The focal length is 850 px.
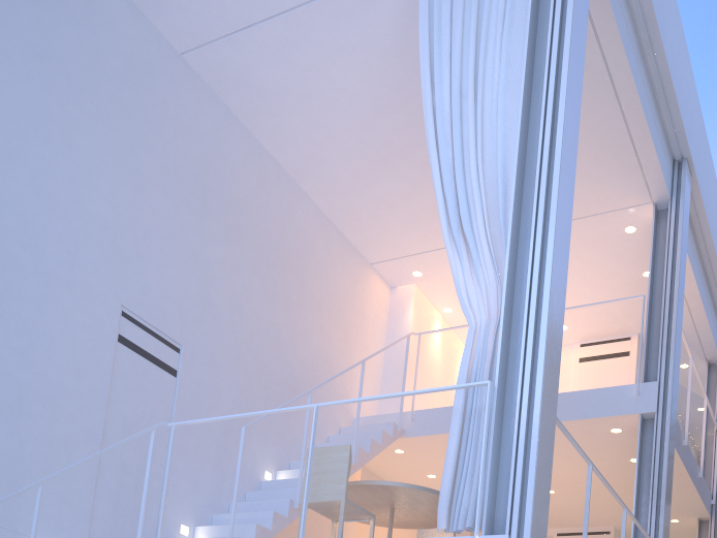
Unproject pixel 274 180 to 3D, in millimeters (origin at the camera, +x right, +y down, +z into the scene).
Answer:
(-437, -417, 5116)

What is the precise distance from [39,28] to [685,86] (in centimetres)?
303

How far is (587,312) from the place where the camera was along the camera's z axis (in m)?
6.03

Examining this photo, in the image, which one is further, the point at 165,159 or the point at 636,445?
the point at 636,445

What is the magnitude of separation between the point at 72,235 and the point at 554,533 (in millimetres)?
4168

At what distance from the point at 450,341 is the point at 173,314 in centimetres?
268

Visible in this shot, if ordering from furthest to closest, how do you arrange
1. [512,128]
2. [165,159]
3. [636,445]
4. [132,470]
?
[636,445] > [165,159] > [132,470] > [512,128]

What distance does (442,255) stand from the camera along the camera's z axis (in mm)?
5699

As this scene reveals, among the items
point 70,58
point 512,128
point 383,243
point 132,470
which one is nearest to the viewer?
point 512,128

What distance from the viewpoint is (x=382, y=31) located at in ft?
14.4

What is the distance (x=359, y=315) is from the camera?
564cm

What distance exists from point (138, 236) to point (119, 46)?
0.74 m

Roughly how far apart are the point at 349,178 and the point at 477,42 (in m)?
1.61

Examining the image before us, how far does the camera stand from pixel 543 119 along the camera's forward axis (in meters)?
3.19

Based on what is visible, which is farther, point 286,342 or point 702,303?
point 702,303

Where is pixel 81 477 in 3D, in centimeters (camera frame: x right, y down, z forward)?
(-112, 78, 346)

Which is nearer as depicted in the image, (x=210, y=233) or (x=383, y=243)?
(x=210, y=233)

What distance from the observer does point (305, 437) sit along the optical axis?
4199 millimetres

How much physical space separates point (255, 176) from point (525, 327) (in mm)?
2461

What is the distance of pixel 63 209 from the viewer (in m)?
3.78

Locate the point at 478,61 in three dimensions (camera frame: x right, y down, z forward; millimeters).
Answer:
(441, -685, 3669)

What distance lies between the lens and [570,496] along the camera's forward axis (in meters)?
5.66

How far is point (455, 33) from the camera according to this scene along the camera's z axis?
3737mm
